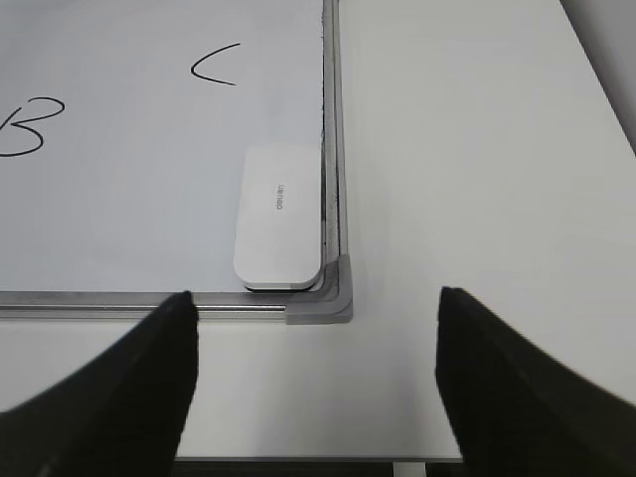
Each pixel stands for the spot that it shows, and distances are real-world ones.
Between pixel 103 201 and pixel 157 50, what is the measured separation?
0.642ft

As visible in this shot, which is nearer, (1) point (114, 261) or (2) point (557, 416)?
(2) point (557, 416)

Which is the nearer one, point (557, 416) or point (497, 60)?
point (557, 416)

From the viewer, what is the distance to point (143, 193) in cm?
40.8

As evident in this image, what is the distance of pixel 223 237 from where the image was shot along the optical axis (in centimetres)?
38.3

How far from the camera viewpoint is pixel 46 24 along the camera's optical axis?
21.18 inches

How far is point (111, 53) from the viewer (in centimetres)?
51.0

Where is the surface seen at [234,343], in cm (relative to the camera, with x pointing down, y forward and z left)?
(8.5, 34.0, 6.0)

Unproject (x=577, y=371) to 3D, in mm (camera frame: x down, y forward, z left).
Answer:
(101, 328, -172)

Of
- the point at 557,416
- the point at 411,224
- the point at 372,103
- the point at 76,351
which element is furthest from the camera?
the point at 372,103

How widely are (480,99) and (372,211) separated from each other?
0.174 meters

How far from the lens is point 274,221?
0.368 m

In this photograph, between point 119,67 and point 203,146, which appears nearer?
point 203,146

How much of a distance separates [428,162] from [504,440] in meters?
0.367

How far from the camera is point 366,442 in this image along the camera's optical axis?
1.001 feet

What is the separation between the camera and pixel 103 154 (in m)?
0.432

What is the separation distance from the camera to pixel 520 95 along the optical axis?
1.574 ft

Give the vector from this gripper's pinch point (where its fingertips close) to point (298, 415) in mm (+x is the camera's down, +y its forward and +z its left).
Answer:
(100, 193, 13)

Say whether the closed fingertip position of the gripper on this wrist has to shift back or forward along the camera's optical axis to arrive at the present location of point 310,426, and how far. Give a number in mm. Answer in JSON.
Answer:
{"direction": "forward", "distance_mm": 189}

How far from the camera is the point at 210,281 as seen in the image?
361 mm

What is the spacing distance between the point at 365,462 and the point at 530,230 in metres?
0.219

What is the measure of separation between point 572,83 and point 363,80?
0.208 m

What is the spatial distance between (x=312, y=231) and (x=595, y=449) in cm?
30.6

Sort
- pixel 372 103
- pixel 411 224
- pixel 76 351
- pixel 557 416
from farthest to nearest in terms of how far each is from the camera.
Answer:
pixel 372 103
pixel 411 224
pixel 76 351
pixel 557 416

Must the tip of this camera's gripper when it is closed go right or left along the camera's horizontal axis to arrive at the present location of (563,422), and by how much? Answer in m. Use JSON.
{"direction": "right", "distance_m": 0.034}

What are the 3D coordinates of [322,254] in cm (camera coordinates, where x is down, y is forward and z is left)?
(2.5, 36.0, -0.2)

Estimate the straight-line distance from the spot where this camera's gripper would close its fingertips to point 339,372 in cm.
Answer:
22.2
